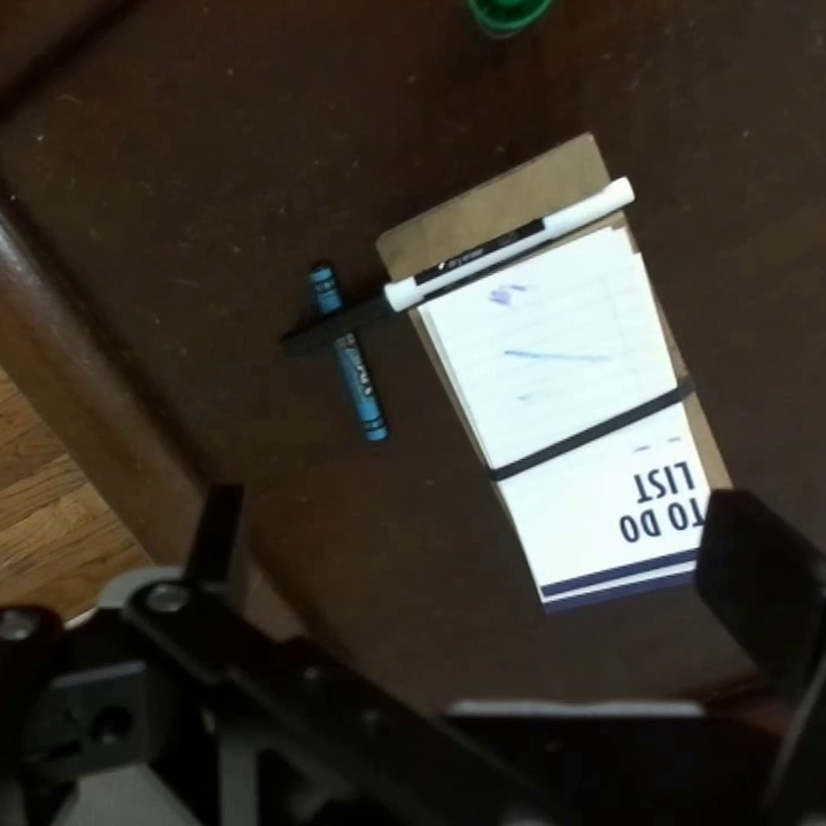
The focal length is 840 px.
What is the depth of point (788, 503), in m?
0.33
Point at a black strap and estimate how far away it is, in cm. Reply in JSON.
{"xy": [660, 403], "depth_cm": 29.8}
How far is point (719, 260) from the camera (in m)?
0.30
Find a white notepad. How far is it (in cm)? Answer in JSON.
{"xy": [548, 330], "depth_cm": 29.6}
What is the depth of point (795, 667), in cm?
12.8
